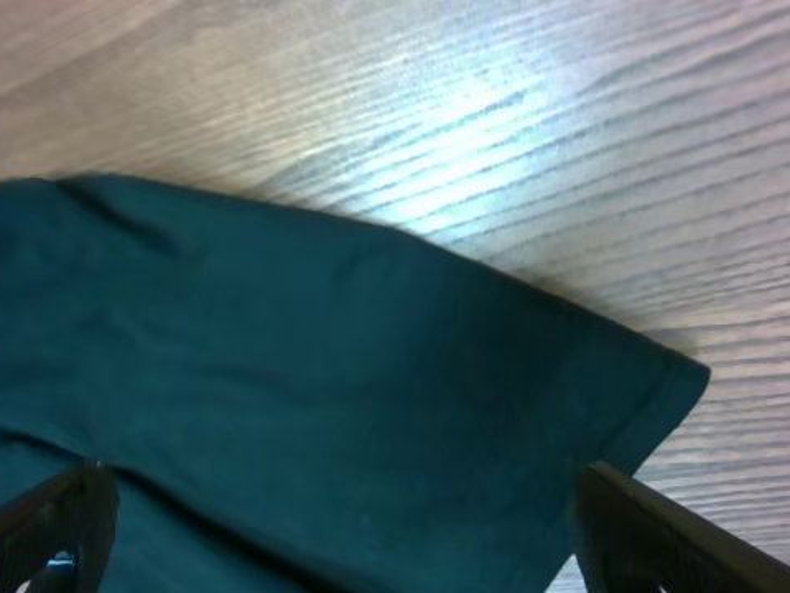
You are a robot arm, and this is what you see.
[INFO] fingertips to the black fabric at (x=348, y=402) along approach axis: 171 mm
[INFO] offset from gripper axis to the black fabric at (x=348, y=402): right: 3 mm, down: 105 mm
